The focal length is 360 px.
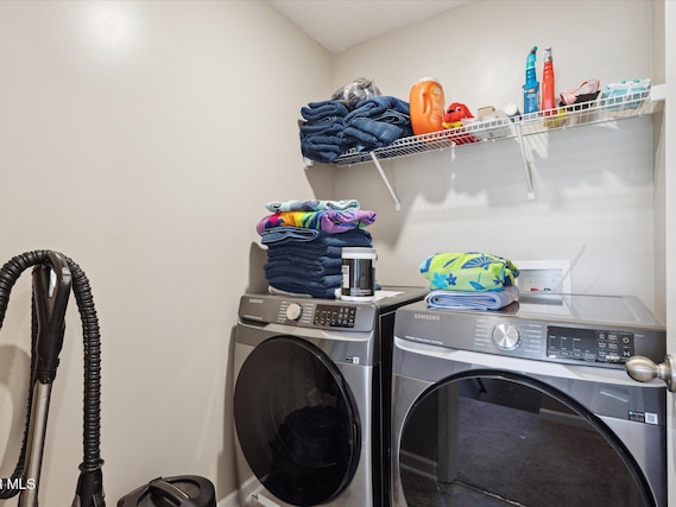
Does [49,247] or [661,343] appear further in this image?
[49,247]

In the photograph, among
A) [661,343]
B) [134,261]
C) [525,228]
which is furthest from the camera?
[525,228]

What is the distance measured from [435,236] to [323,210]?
68 cm

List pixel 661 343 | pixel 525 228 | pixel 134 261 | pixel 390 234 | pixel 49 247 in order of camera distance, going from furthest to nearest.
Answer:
pixel 390 234, pixel 525 228, pixel 134 261, pixel 49 247, pixel 661 343

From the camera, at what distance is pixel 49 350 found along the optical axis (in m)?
0.85

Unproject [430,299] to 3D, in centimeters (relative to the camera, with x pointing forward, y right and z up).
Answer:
(116, 30, -15)

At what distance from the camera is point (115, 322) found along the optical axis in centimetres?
119

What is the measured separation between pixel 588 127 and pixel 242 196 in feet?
4.85

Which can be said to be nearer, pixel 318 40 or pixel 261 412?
pixel 261 412

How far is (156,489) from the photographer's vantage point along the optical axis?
114cm

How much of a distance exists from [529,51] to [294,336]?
158cm

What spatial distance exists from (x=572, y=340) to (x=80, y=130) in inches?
58.8

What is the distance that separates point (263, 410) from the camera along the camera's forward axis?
1393mm

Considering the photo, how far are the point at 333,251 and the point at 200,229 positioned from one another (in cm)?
53

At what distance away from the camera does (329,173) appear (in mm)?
2166

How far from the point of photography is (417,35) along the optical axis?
6.24ft

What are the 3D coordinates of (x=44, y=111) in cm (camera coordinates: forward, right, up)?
(106, -83, 40)

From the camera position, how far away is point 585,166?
144 cm

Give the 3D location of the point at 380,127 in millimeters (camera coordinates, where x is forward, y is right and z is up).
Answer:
(1564, 188, 547)

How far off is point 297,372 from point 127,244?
0.72 metres

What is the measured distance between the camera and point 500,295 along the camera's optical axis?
109 cm

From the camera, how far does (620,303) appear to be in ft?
3.85

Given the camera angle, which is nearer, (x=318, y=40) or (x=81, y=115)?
(x=81, y=115)
